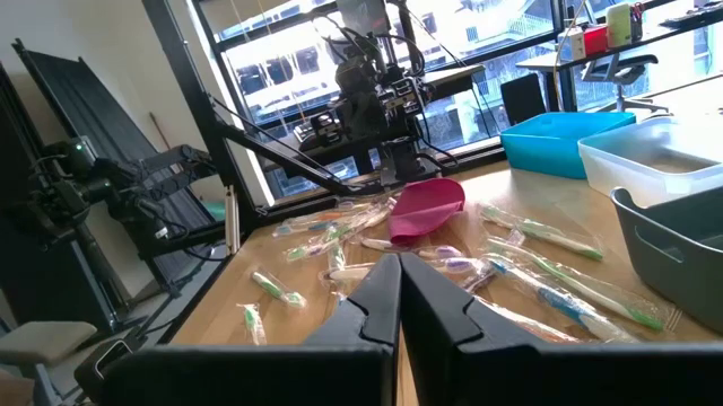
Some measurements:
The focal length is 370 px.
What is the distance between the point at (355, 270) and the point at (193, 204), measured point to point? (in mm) 3119
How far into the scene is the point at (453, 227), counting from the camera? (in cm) 53.1
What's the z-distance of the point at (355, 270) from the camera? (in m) 0.454
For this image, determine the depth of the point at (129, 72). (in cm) 319.7
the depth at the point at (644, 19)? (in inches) 90.0
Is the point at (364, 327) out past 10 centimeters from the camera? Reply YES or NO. NO
